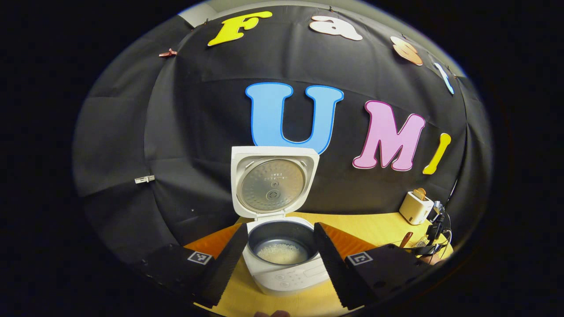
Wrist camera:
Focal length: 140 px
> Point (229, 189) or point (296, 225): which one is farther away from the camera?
point (229, 189)
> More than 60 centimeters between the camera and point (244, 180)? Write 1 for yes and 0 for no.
0
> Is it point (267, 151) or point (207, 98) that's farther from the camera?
point (207, 98)
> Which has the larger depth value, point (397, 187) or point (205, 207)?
point (205, 207)
